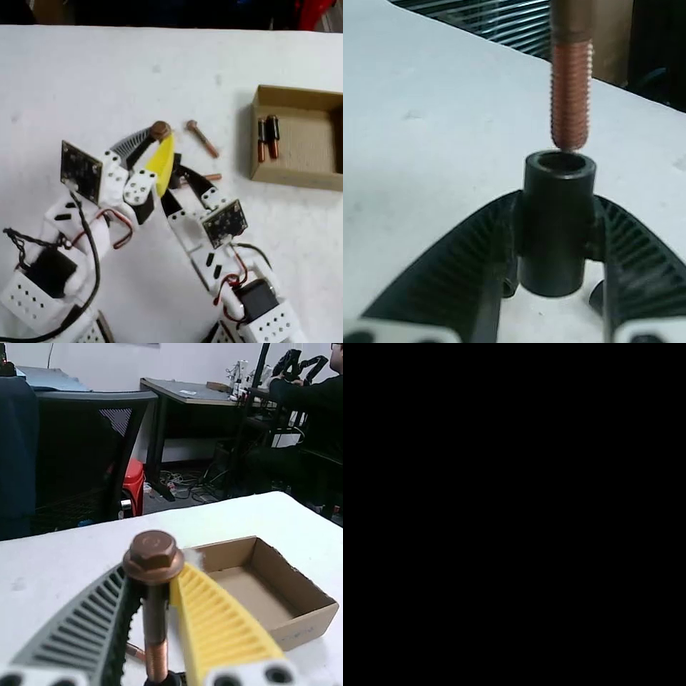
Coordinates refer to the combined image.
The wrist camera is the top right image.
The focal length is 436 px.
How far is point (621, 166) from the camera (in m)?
0.37
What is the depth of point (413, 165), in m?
0.34
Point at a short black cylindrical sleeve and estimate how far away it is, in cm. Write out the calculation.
Location: (557, 210)
Edges: (521, 222), (590, 225)
Apparent span = √((590 − 521)² + (225 − 222)²) = 69 px
Real span ≈ 1.9 cm
Distance from the camera = focal length × real span ÷ apparent span = 436 × 1.9 ÷ 69 = 12.0 cm
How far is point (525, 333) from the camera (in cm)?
22.8
